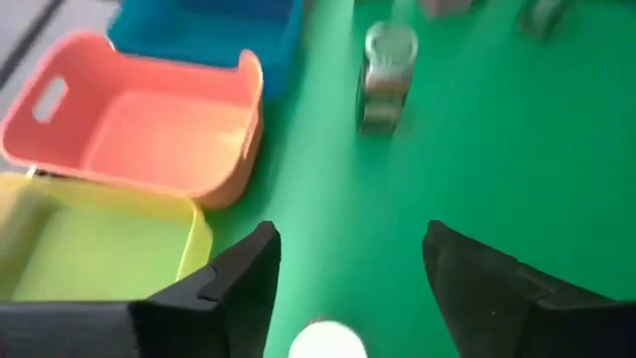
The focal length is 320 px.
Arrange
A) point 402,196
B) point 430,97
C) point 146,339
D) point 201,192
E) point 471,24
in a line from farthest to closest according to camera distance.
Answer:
1. point 471,24
2. point 430,97
3. point 402,196
4. point 201,192
5. point 146,339

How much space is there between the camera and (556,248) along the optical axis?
31.1 centimetres

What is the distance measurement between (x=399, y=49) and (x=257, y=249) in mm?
236

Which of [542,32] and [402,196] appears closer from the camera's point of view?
[402,196]

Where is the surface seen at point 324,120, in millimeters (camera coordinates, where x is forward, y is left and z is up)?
(364, -4, 70)

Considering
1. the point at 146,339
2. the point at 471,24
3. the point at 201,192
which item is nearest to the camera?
the point at 146,339

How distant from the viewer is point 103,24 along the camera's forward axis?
1.371 ft

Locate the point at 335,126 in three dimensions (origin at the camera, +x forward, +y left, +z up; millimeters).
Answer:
(361, -16, 62)

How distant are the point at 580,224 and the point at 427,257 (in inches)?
12.40

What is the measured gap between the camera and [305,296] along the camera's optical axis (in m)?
0.30

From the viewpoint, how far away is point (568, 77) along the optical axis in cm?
38.3

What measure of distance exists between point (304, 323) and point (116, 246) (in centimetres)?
19.7

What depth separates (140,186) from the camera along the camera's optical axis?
9.84 inches

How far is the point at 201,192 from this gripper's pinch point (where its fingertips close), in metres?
0.17

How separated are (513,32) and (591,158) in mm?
185

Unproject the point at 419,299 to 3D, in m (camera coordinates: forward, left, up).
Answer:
(0.296, -0.091, -0.108)

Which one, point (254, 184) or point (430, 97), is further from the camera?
point (430, 97)

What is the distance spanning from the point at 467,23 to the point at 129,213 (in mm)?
460

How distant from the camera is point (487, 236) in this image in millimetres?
316

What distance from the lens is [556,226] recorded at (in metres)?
0.32

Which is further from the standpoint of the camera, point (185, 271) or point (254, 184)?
point (254, 184)

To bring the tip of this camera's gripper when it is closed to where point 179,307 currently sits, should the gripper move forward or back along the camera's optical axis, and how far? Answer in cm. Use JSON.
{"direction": "back", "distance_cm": 6.5}

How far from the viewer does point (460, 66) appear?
39.0 centimetres

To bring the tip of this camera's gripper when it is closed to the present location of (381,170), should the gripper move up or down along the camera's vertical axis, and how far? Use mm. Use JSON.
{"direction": "up", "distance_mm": 32}

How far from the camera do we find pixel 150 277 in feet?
0.98

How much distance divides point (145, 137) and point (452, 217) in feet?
1.11

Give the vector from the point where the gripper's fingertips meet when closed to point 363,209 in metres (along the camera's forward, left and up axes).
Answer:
(0.217, -0.033, -0.008)
